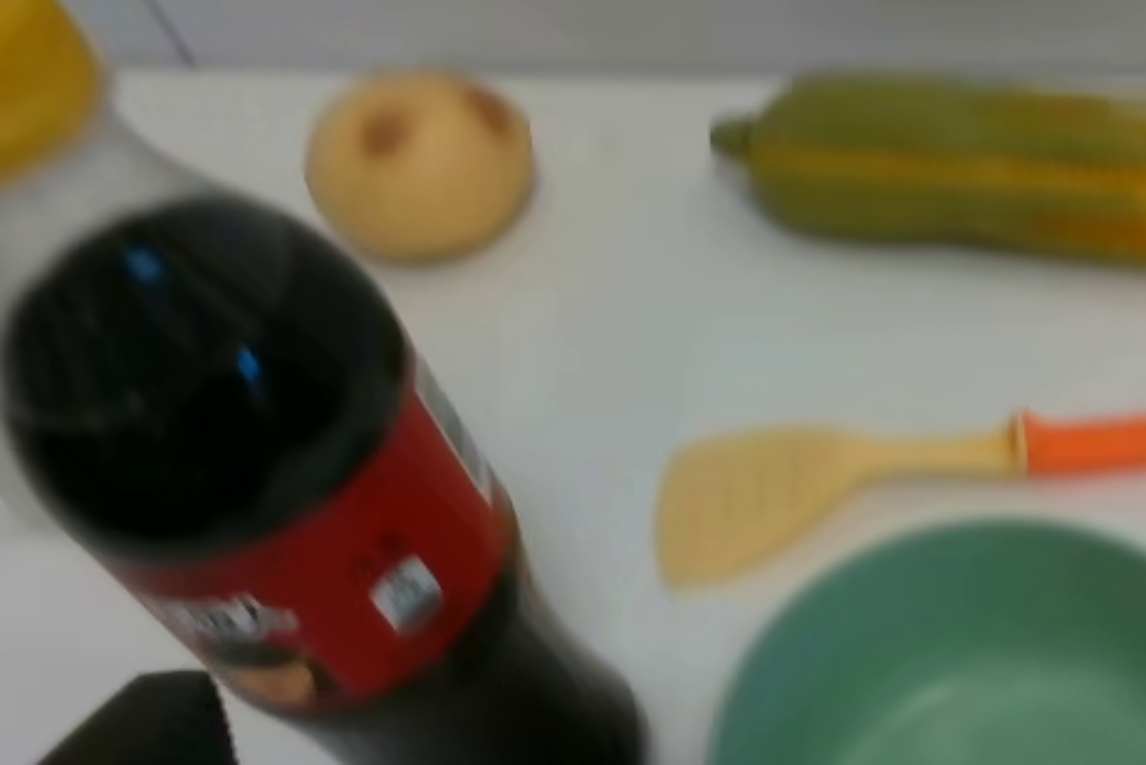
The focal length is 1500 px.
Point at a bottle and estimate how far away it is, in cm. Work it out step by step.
Pixel: (226, 417)
Opposite edges: (118, 576), (385, 301)
Size in the image = sqrt((385 - 118)**2 + (576 - 301)**2) = 383 px
Real size ~ 5.7 cm
Distance = focal length * real size / size in the image = 1500 * 5.7 / 383 = 22.3 cm
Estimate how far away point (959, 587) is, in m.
0.334
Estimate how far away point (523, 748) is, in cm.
29.3
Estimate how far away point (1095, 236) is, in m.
0.422
